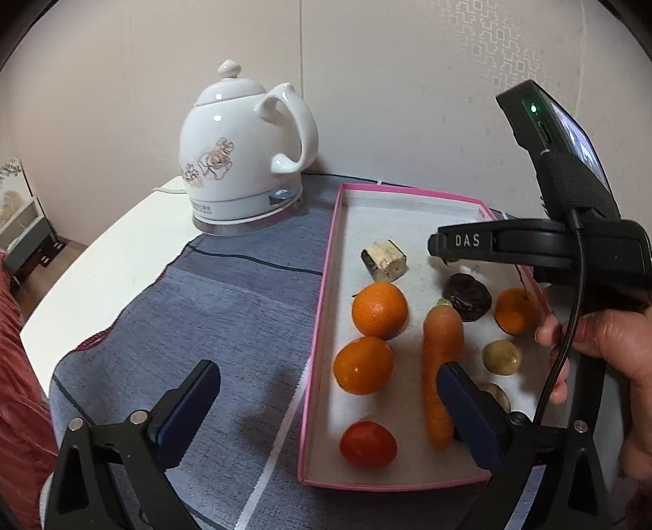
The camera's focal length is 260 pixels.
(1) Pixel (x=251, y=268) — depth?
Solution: I'd estimate 9.2 in.
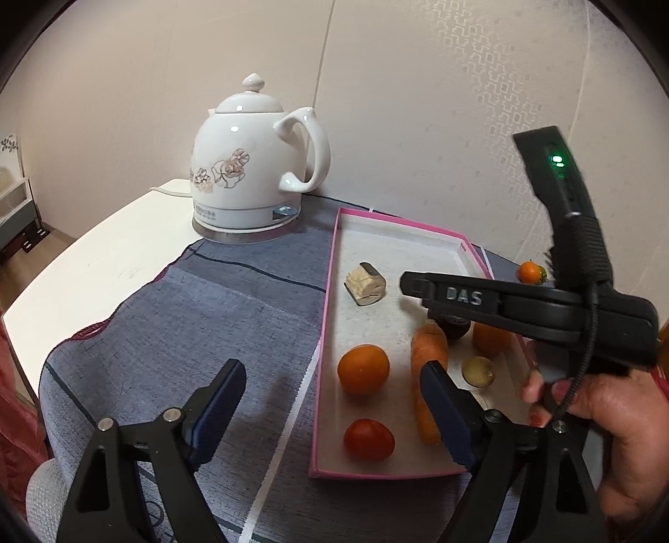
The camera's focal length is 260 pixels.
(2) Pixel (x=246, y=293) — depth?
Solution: I'd estimate 8.7 in.
